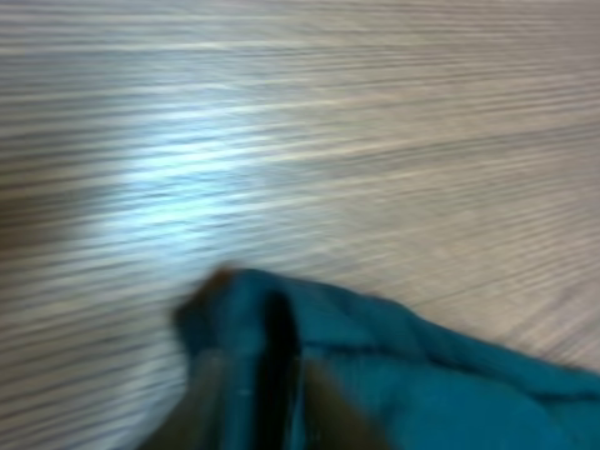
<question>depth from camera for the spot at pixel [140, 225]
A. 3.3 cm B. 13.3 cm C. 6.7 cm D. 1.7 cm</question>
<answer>B. 13.3 cm</answer>
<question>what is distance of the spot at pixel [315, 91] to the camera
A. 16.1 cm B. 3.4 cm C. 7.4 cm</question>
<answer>A. 16.1 cm</answer>
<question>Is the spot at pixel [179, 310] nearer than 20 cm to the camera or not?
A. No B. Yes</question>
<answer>B. Yes</answer>
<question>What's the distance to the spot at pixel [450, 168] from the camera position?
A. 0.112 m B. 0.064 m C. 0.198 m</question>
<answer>C. 0.198 m</answer>
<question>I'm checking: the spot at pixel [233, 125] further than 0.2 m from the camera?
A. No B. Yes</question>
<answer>A. No</answer>
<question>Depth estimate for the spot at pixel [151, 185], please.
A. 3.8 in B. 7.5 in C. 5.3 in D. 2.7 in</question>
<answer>C. 5.3 in</answer>
